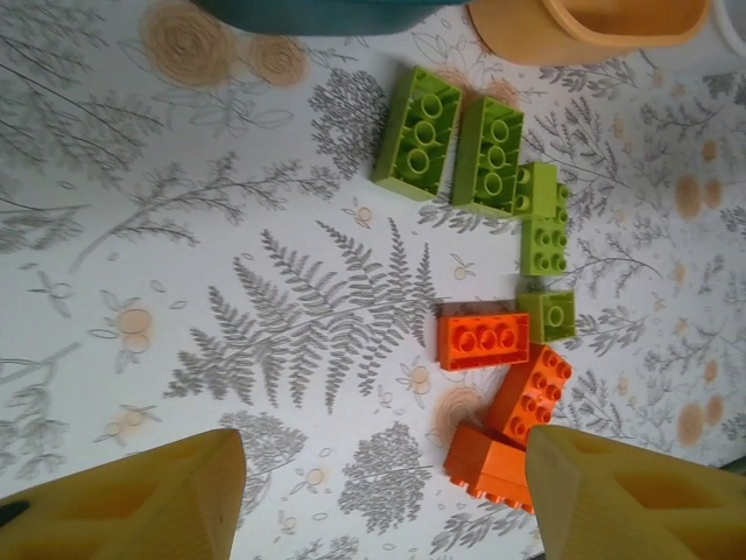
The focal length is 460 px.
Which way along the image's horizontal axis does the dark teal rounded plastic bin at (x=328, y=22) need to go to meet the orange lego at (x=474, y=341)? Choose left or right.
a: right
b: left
a: right
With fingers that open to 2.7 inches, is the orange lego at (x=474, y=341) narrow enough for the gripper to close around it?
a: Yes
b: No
a: Yes
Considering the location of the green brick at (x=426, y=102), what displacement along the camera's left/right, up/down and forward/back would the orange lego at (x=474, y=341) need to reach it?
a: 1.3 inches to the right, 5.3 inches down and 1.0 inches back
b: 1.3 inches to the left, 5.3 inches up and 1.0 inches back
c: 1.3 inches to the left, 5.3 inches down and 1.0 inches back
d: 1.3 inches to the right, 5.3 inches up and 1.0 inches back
b: 1.3 inches to the left, 5.3 inches up and 1.0 inches back
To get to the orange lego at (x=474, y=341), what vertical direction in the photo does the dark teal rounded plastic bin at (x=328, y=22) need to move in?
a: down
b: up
a: down
